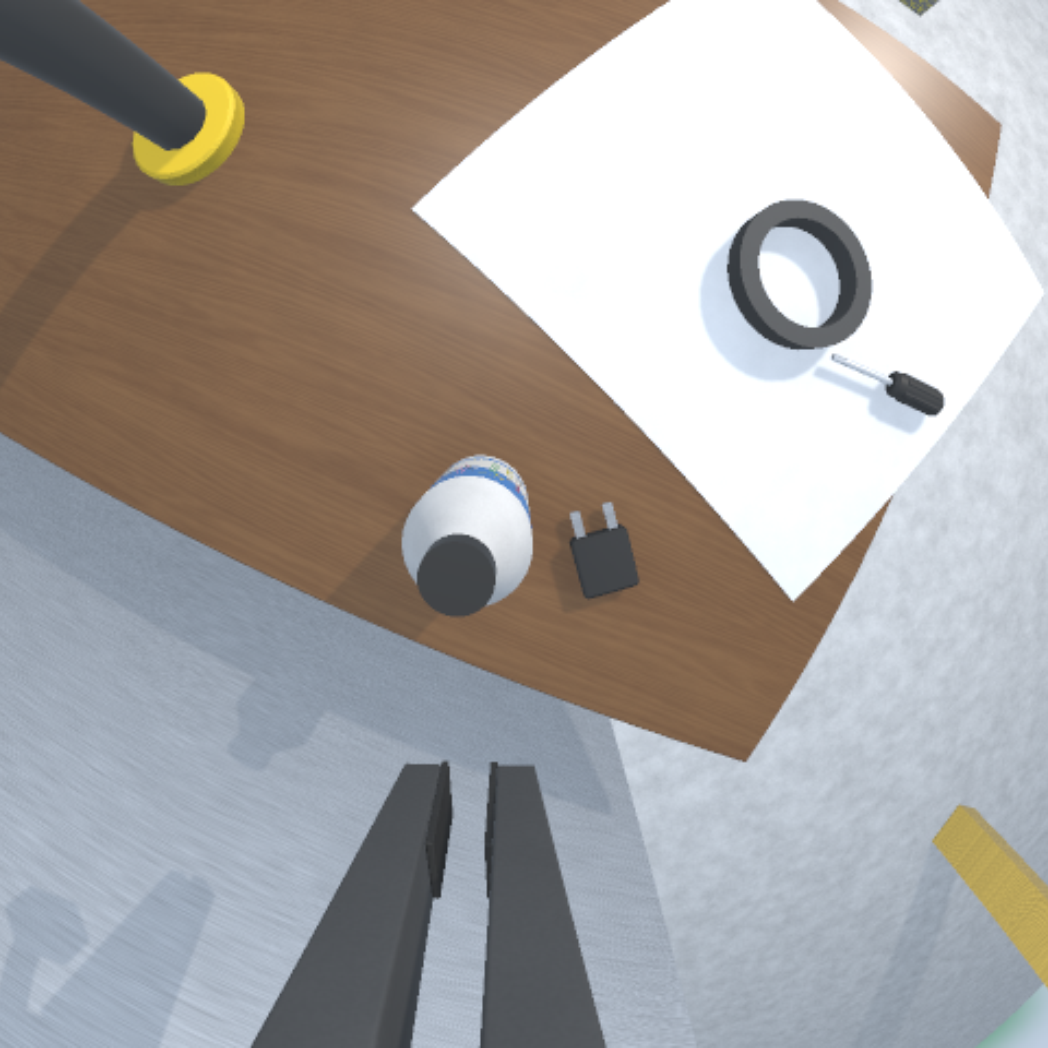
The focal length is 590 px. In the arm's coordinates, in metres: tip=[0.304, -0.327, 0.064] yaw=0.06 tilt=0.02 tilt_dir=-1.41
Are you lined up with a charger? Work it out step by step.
Charger: at (603, 555)
Going straight down, the gripper lands at: (494, 577)
Error right in the picture: about 0.065 m
Error up in the picture: about -0.028 m (as if seen from straight overhead; perspective puts the point's pixel above the landing spot)
Picture right, in the arm's axes = (cos(yaw), sin(yaw)) = (cos(0.06), sin(0.06)) = (0.998, 0.060)
Picture up, in the arm's axes = (-sin(yaw), cos(yaw)) = (-0.060, 0.998)
Move = error right * picture right + error up * picture up = 0.065 * (0.998, 0.060) + (-0.028) * (-0.060, 0.998) = (0.067, -0.024) m
Goal = tip + move = (0.304, -0.327) + (0.067, -0.024) = (0.371, -0.351) m
Length of the move = sqrt(0.067^2 + (-0.024)^2) = 0.071 m
Lined up (within 0.02 m)? 0.071 >= 0.02, so no
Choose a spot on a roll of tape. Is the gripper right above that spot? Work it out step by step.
Roll of tape: at (841, 256)
Going straight down, the gripper lands at: (494, 577)
Error right in the picture: about 0.238 m
Error up in the picture: about 0.181 m
Picture right, in the arm's axes = (cos(yaw), sin(yaw)) = (cos(0.06), sin(0.06)) = (0.998, 0.060)
Picture up, in the arm's axes = (-sin(yaw), cos(yaw)) = (-0.060, 0.998)
Move = error right * picture right + error up * picture up = 0.238 * (0.998, 0.060) + 0.181 * (-0.060, 0.998) = (0.227, 0.195) m
Goal = tip + move = (0.304, -0.327) + (0.227, 0.195) = (0.531, -0.132) m
Length of the move = sqrt(0.227^2 + 0.195^2) = 0.299 m
Lined up (within 0.02 m)? 0.299 >= 0.02, so no
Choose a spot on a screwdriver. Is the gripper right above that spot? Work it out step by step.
Screwdriver: at (902, 387)
Going straight down, the gripper lands at: (494, 577)
Error right in the picture: about 0.285 m
Error up in the picture: about 0.091 m
Picture right, in the arm's axes = (cos(yaw), sin(yaw)) = (cos(0.06), sin(0.06)) = (0.998, 0.060)
Picture up, in the arm's axes = (-sin(yaw), cos(yaw)) = (-0.060, 0.998)
Move = error right * picture right + error up * picture up = 0.285 * (0.998, 0.060) + 0.091 * (-0.060, 0.998) = (0.279, 0.108) m
Goal = tip + move = (0.304, -0.327) + (0.279, 0.108) = (0.583, -0.219) m
Length of the move = sqrt(0.279^2 + 0.108^2) = 0.299 m
Lined up (within 0.02 m)? 0.299 >= 0.02, so no
